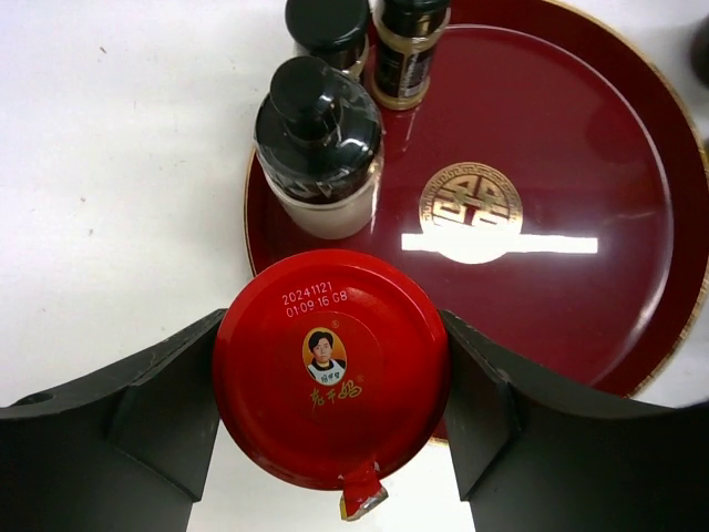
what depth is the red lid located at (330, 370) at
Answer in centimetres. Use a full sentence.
Measured from the camera, the red lid located at (330, 370) is 11.7 centimetres away.
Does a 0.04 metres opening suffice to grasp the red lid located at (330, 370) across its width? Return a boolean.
false
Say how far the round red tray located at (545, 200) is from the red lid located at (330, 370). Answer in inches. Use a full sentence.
Between the round red tray located at (545, 200) and the red lid located at (330, 370), the distance is 9.5 inches.
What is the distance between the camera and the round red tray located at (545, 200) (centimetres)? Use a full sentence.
Along the camera's viewing axis, the round red tray located at (545, 200) is 29.7 centimetres out.
